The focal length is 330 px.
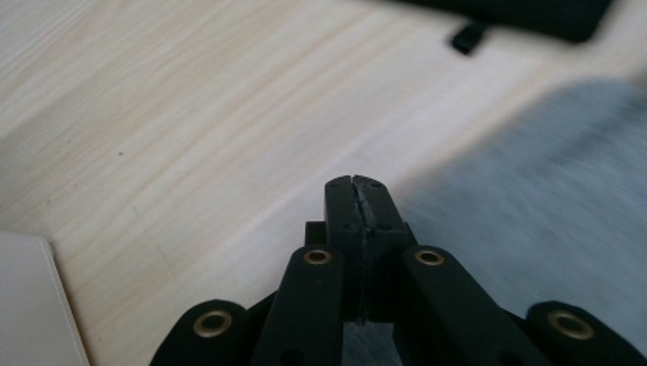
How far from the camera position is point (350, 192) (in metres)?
0.099

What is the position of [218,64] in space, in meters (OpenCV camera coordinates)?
(-0.057, -0.064, 0.179)

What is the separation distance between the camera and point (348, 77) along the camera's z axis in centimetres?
16.2

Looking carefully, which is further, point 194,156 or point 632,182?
point 194,156

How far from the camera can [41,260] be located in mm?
156

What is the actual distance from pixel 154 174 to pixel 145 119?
0.111ft

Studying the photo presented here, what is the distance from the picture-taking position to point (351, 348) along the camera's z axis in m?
0.115

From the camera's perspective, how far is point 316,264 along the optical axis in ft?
0.233

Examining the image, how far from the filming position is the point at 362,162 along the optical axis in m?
0.148

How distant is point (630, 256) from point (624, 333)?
27 mm

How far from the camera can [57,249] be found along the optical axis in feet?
0.531

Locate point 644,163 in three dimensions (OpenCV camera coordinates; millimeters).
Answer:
(124, -7, 127)

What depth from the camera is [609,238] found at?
121 mm

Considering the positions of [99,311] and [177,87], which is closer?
[99,311]

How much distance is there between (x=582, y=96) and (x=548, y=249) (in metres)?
0.068

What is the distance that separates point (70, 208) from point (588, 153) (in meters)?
0.240

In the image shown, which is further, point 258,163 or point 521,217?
point 258,163

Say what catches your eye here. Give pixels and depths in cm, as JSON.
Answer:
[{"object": "mitten", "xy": [550, 206], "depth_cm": 12.8}]
